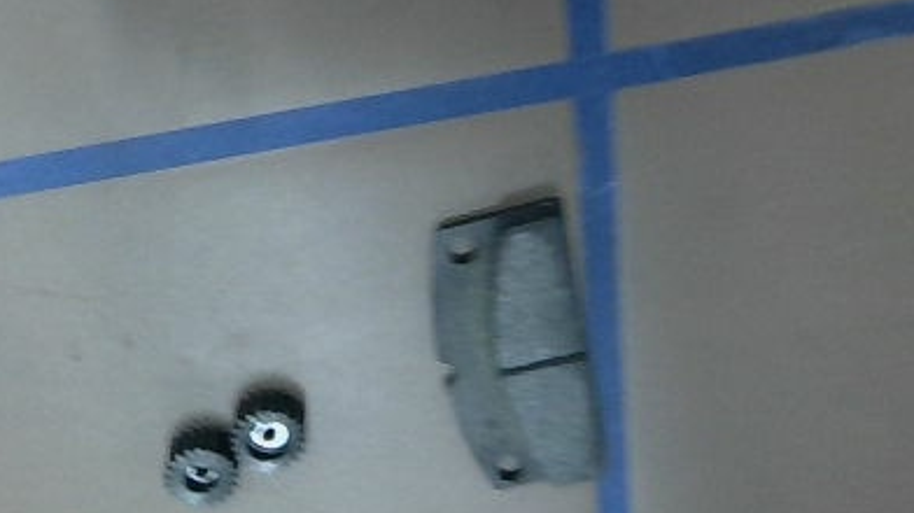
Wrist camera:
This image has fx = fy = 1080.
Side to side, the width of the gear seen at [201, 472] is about 2.0 cm.
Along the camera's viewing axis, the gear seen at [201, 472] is 31.4 cm out.
